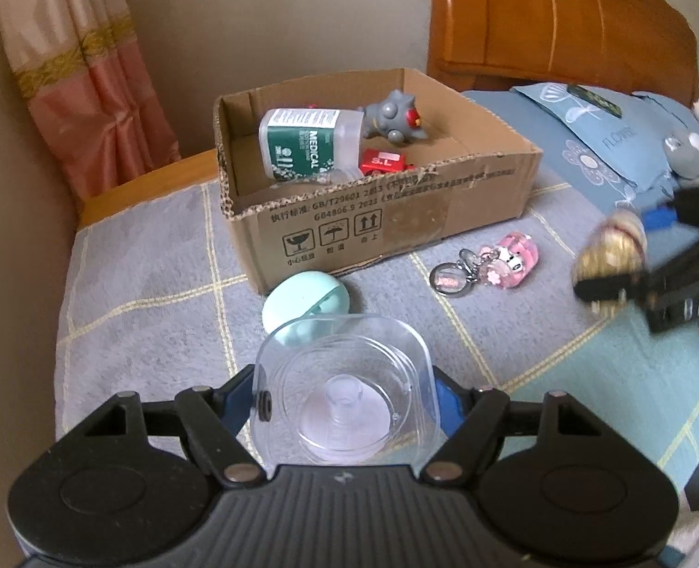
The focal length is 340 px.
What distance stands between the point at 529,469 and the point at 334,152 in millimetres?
258

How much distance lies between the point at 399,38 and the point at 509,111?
0.379 meters

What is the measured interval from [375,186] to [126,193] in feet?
1.048

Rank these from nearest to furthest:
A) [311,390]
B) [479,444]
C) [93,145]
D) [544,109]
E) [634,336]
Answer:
[479,444], [311,390], [634,336], [93,145], [544,109]

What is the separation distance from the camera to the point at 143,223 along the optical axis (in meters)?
0.299

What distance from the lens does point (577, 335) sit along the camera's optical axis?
0.222 m

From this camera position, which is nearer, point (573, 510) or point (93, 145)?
point (573, 510)

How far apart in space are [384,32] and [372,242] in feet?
2.757

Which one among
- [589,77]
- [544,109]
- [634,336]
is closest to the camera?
[634,336]

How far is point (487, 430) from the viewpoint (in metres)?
0.071

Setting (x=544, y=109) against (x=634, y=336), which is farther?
(x=544, y=109)

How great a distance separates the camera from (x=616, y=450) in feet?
0.175

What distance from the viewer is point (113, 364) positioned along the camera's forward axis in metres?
0.205

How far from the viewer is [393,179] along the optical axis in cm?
21.1

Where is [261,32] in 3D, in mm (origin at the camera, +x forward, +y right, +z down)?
(670, -216, -631)

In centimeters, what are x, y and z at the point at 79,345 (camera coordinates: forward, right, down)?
(21.4, -22.1, 4.9)

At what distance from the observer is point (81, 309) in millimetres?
236

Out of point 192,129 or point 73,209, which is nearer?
point 73,209

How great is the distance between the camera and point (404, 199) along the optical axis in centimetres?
22.7

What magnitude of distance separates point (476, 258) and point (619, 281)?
12.5 cm

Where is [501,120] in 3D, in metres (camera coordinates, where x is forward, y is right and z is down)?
(0.274, 0.143, -0.154)

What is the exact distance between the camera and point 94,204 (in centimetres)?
33.8

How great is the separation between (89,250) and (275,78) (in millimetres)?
717
